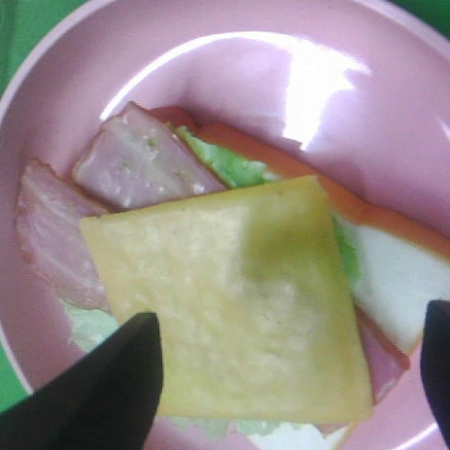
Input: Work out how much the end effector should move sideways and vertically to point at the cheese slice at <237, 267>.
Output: Left: 1.4 centimeters, up: 0.2 centimeters.
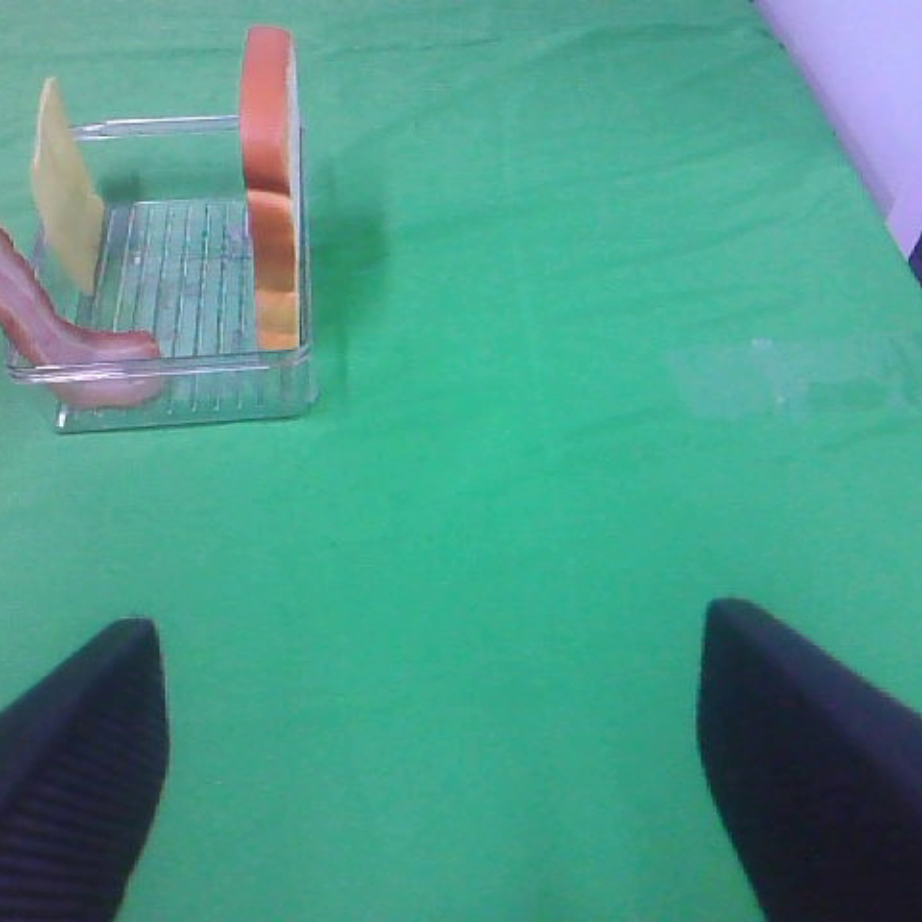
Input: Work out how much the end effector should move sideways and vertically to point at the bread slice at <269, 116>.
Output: Left: 5.7 centimeters, up: 5.0 centimeters.
